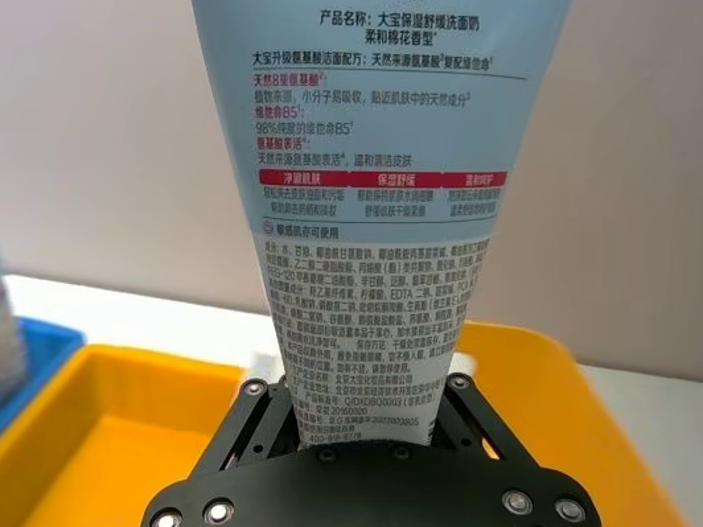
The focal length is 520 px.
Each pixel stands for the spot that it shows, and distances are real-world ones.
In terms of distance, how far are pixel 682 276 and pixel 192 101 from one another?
1.621ft

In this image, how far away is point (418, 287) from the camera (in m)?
0.106

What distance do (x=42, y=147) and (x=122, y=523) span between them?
0.370 metres

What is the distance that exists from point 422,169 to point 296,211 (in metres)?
0.024

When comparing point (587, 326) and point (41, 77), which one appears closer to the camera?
point (41, 77)

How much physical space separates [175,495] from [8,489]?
26.2 cm

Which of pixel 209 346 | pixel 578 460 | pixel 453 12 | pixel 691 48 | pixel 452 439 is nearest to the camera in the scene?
pixel 453 12

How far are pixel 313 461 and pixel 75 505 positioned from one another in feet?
0.984

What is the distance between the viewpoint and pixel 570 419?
14.95 inches

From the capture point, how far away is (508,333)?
393 millimetres

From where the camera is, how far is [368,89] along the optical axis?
8.5 cm

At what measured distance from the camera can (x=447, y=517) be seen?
0.104 m

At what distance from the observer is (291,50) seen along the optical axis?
81mm

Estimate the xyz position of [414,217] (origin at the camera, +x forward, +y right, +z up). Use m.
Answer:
(0.097, 0.012, 0.009)

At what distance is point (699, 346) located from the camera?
537mm

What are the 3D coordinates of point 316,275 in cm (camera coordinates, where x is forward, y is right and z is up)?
(10.3, -0.7, -0.2)

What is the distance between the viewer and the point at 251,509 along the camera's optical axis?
106 mm

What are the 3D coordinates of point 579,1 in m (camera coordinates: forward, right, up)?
(0.414, 0.178, 0.205)

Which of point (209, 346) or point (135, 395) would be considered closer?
point (135, 395)

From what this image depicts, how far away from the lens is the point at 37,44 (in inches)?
17.97

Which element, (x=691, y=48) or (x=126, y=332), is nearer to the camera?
(x=691, y=48)

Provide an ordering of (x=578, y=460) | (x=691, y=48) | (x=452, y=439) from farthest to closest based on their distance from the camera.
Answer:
1. (x=691, y=48)
2. (x=578, y=460)
3. (x=452, y=439)

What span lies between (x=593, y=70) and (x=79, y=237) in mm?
525
